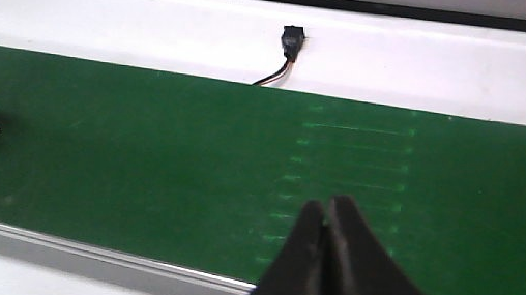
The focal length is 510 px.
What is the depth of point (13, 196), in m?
0.35
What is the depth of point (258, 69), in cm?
50.1
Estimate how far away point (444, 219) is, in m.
0.31
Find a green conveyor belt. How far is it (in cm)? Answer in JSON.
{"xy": [523, 226], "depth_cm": 30.4}
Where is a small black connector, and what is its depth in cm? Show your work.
Pixel: (292, 38)
Opposite edges: (293, 26), (293, 61)
Span in the image = 61 - 26 = 35 px
Physical span: about 3.7 cm
Distance from the camera = focal length * physical span / span in the image = 510 * 3.7 / 35 = 53.9 cm
